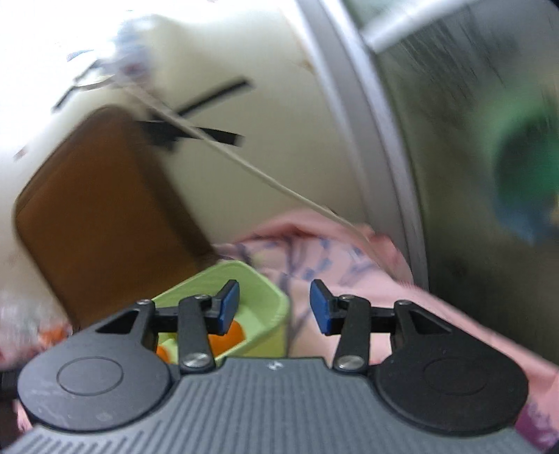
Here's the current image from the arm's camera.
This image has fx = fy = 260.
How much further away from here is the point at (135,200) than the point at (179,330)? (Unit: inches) 11.8 inches
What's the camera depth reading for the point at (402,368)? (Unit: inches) 1.9 inches
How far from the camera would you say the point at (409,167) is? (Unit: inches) 13.0 inches
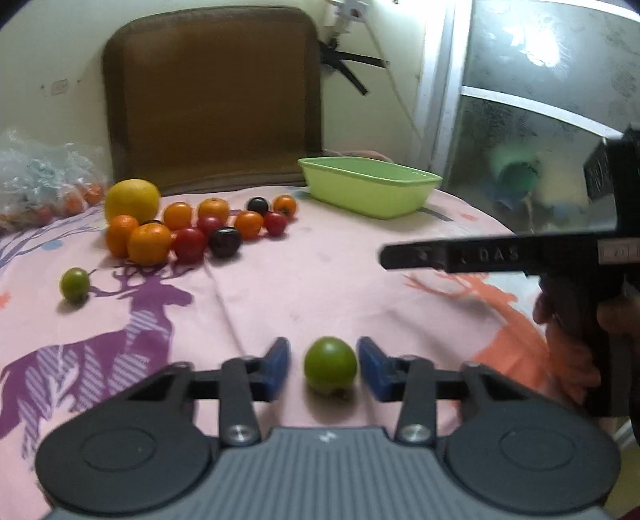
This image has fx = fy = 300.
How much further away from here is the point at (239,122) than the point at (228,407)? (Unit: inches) 15.2 inches
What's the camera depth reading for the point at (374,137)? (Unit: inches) 24.8 inches
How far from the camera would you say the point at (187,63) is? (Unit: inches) 14.1 inches
